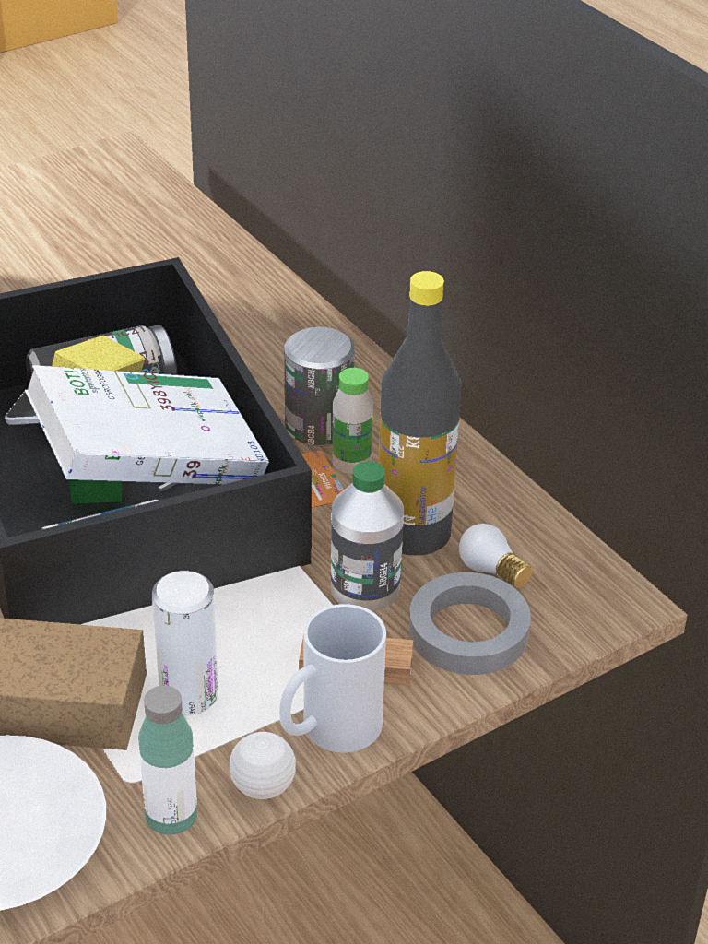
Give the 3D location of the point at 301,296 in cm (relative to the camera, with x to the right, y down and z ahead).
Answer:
(-6.3, -21.1, 208.3)

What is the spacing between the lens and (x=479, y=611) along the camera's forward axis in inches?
65.70

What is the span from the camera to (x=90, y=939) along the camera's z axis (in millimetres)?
2344

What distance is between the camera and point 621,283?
1741 mm

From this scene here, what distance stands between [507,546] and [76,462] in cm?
42.6

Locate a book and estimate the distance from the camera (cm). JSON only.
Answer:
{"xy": [143, 427], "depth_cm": 163.5}

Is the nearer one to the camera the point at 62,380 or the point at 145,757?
the point at 145,757

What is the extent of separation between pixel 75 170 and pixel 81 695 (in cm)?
101.5

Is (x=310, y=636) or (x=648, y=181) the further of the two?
(x=648, y=181)

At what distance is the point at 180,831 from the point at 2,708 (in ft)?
0.631

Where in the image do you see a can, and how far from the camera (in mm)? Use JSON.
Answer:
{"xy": [186, 638], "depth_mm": 1490}

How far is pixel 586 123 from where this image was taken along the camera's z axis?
170.1cm

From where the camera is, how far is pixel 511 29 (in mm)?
1751

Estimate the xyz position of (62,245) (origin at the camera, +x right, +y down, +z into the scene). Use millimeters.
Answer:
(-364, -282, 2161)

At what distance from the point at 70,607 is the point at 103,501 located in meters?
0.181

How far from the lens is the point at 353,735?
151.3 centimetres

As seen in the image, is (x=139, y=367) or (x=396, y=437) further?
(x=139, y=367)

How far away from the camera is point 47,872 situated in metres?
1.411

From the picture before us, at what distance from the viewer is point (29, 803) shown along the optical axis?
147.2 cm
